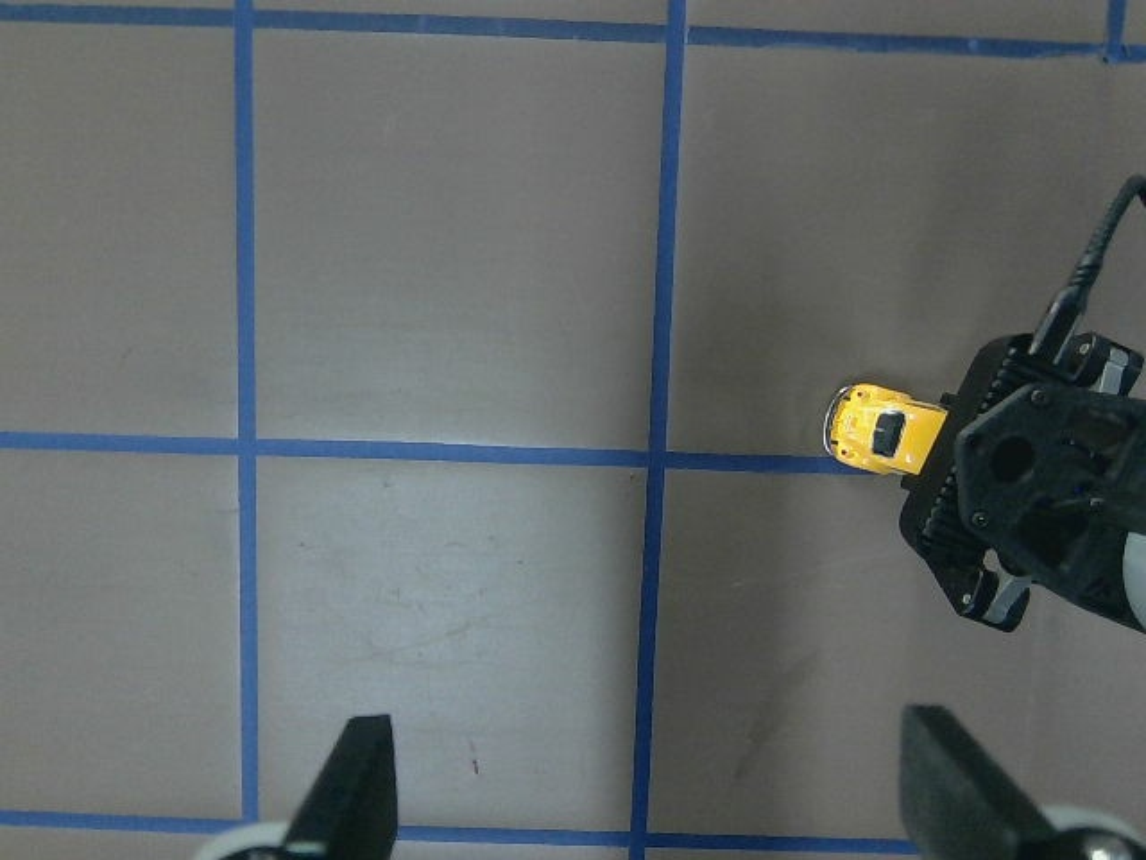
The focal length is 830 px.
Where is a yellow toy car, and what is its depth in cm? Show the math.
Position in the image: (881, 430)
Edge pixels: (866, 470), (895, 391)
Span in the image = √((895 − 866)² + (470 − 391)²) = 84 px
Actual span ≈ 4.8 cm
Distance from the camera = focal length × actual span / span in the image = 830 × 4.8 / 84 = 47.4 cm
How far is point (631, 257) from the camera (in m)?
0.477
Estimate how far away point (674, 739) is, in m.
0.512
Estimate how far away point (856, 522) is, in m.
0.496
